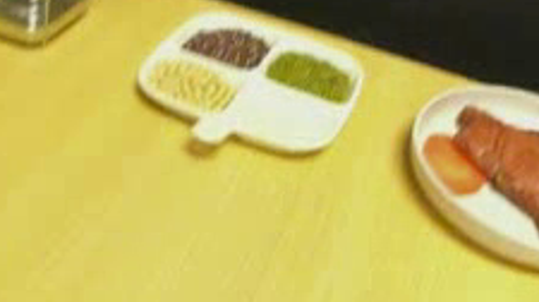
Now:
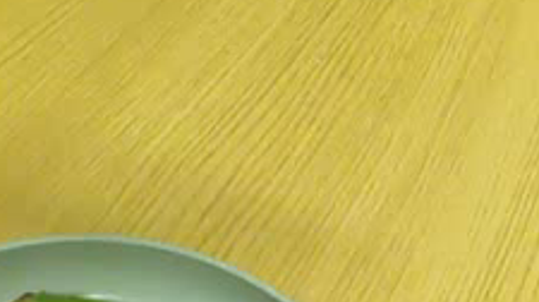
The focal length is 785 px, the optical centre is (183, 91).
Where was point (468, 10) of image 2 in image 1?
[56, 92]
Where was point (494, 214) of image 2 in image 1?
[14, 234]
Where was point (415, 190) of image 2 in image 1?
out of view
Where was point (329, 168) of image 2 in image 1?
out of view
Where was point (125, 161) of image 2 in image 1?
out of view
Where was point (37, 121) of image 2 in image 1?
out of view
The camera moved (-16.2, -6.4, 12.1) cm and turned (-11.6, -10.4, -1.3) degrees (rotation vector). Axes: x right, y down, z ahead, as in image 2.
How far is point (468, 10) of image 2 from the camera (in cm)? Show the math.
Match in image 1: (56, 92)
Lens distortion: too large to triangulate
Estimated depth ≈ 45.2 cm
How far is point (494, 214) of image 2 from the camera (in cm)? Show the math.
Match in image 1: (14, 234)
Lens distortion: too large to triangulate
Estimated depth ≈ 34.2 cm
